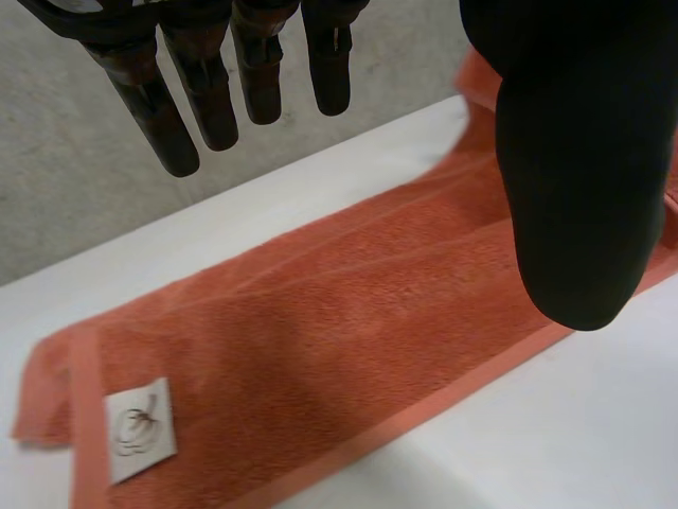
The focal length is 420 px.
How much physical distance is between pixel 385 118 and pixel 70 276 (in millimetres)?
613

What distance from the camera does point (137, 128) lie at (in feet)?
1.901

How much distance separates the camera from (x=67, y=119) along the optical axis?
52.9 cm

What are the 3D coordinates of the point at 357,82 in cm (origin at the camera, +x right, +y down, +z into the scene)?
(3.3, -32.8, 77.4)

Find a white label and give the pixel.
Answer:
[138, 428]

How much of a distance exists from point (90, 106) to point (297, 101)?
1.030 feet

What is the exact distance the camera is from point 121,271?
47.1cm

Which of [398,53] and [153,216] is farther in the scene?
[398,53]

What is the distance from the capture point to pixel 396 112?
84.9 cm

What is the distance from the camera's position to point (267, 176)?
687 mm

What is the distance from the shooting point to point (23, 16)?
1.564 ft

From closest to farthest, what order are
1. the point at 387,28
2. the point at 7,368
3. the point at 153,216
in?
1. the point at 7,368
2. the point at 153,216
3. the point at 387,28

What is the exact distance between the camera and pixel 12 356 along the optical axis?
37.2 cm

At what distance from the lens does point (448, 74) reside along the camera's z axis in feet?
2.981

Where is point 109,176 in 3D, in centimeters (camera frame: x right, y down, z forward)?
(-32.0, -11.3, 57.5)

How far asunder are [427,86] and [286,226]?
1.928 feet

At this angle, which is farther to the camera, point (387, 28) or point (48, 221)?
point (387, 28)

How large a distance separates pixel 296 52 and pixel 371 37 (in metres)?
0.167
